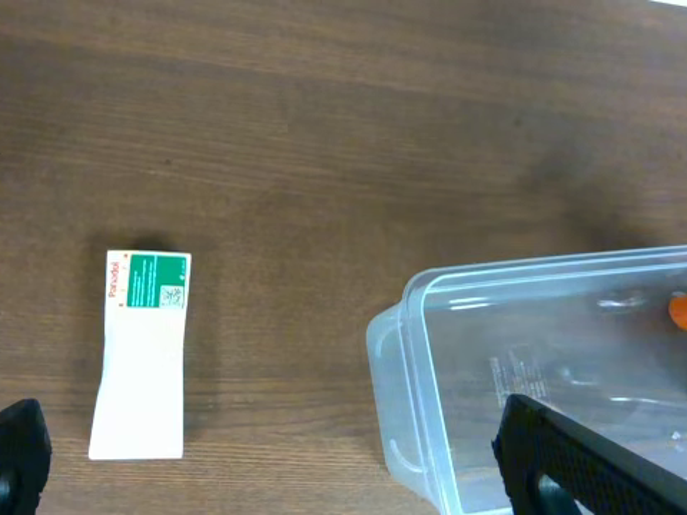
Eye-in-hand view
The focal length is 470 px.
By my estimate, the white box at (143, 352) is 27.1cm from the camera.
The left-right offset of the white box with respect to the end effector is 7.7cm left.
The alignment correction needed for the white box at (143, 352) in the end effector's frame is 7.7cm left and 9.7cm down.
